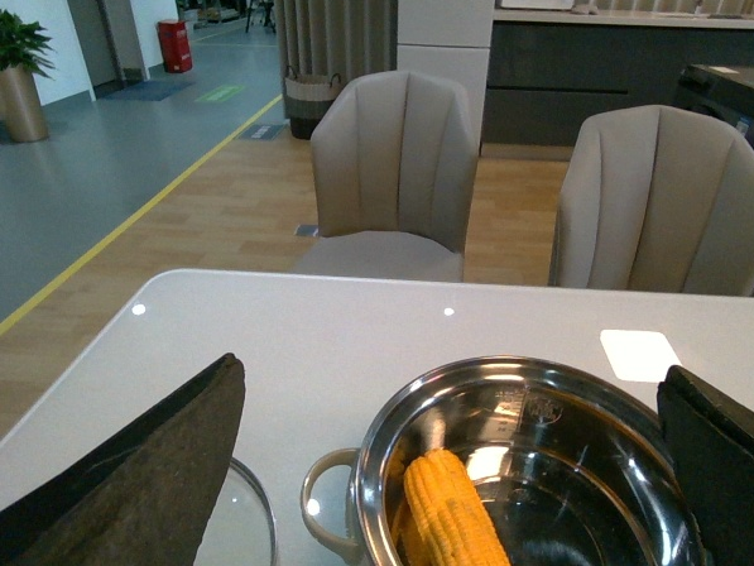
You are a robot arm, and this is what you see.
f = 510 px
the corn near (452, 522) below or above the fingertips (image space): below
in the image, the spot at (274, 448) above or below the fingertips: below
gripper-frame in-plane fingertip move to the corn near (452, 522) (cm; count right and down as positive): (2.5, 24.3)
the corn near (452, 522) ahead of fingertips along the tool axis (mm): 128
